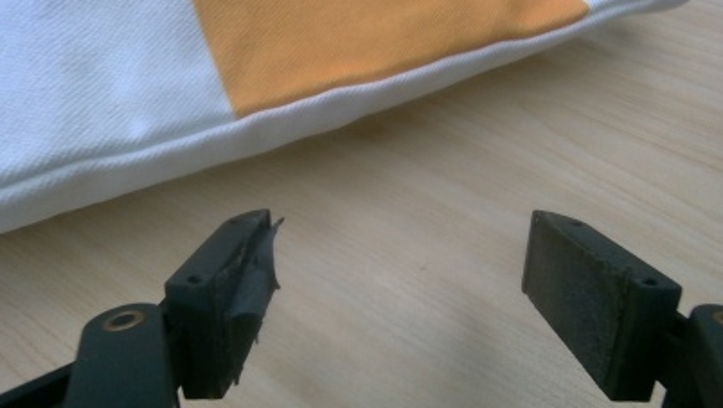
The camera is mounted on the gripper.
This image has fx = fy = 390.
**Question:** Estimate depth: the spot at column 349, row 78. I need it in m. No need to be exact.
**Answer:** about 0.14 m

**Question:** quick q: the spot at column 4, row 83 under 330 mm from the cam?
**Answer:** yes

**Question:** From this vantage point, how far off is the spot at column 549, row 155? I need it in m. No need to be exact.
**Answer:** about 0.17 m

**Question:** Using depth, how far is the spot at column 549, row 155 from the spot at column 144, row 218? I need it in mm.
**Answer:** about 165 mm

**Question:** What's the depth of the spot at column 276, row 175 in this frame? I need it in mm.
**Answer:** about 158 mm

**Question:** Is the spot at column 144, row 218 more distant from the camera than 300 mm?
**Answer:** no

